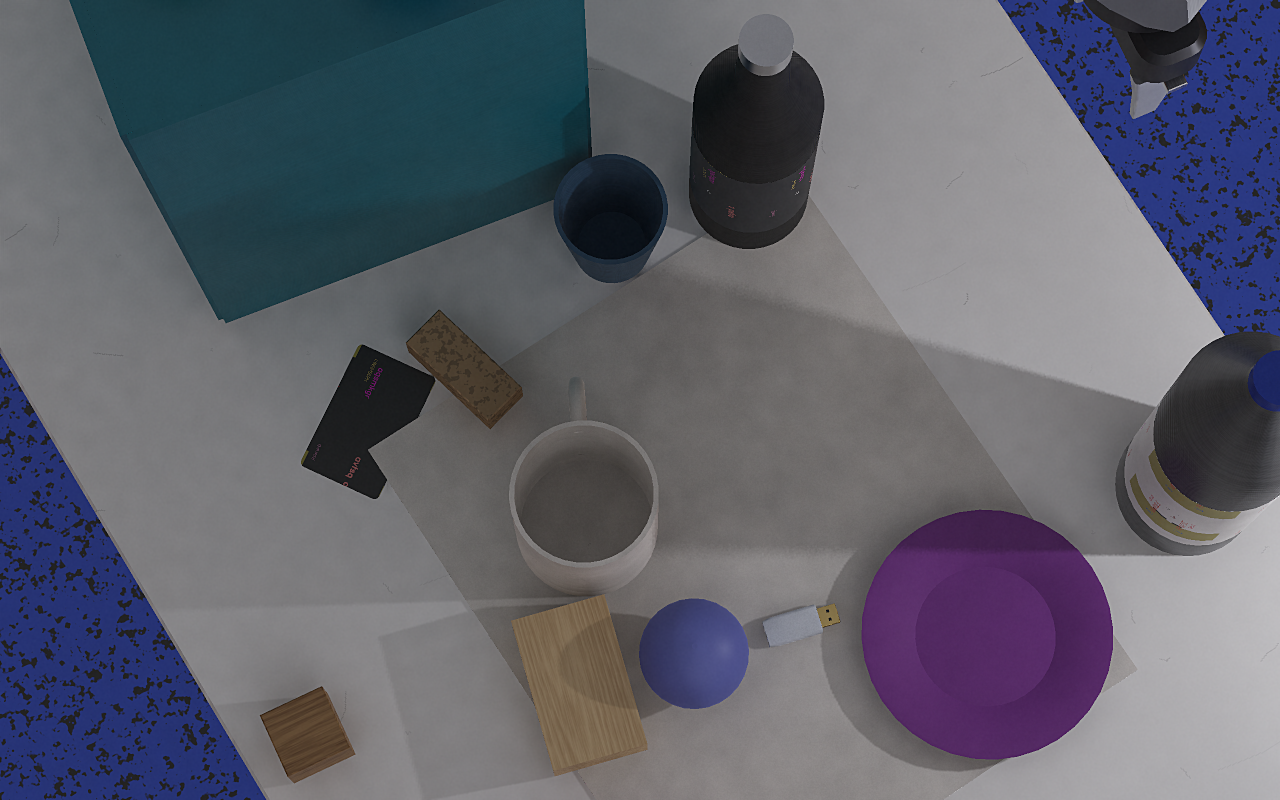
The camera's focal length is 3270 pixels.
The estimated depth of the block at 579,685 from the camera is 1.98 meters.
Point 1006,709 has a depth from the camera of 2.00 meters.
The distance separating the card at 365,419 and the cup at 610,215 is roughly 0.20 meters.
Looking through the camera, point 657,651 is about 1.96 meters away.
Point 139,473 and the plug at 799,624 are 0.42 meters apart.
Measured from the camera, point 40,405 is 2.05 meters away.
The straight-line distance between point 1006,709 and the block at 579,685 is 0.26 meters.
